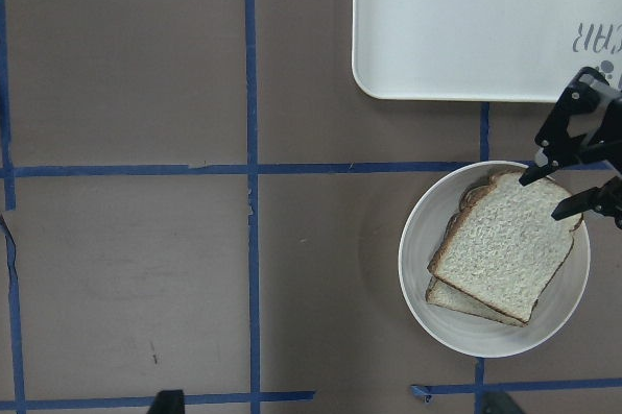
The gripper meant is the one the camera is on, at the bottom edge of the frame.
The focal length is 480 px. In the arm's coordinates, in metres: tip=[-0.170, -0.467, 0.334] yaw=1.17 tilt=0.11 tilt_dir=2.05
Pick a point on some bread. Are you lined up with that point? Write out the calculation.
Bread: pixel (502, 250)
Spot straight below the gripper: (284, 275)
Gap right in the picture ≈ 0.210 m
Gap up in the picture ≈ 0.023 m
Picture right, in the arm's axes = (cos(yaw), sin(yaw)) = (cos(1.17), sin(1.17)) = (0.390, 0.921)
Picture up, in the arm's axes = (-sin(yaw), cos(yaw)) = (-0.921, 0.390)
Move = gap right · picture right + gap up · picture up = 0.210 · (0.390, 0.921) + 0.023 · (-0.921, 0.390) = (0.061, 0.202) m
Goal = tip + move = (-0.170, -0.467) + (0.061, 0.202) = (-0.109, -0.265) m
Distance to move = √(0.061² + 0.202²) = 0.211 m
Lined up (within 0.02 m)? 0.211 ≥ 0.02, so no
